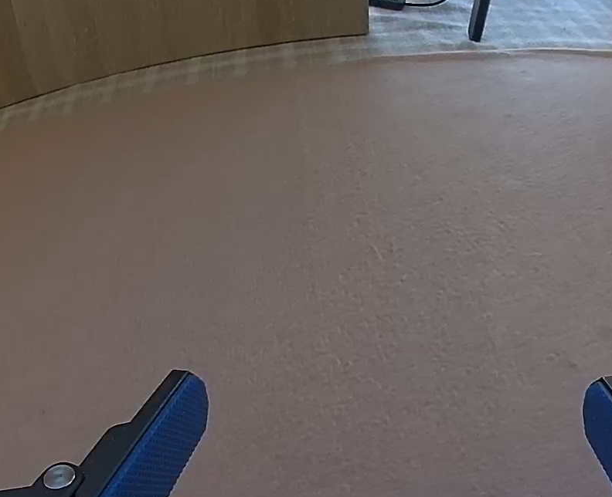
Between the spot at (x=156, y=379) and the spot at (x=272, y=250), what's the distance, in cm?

Approx. 11.2cm.

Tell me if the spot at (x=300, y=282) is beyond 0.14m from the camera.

Yes.

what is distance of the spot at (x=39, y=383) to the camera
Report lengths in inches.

Approx. 10.8in.

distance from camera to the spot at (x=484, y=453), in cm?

Approx. 22.2cm.

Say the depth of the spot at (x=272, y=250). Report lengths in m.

Approx. 0.315m.

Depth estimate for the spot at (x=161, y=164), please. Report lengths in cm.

Approx. 37.6cm.

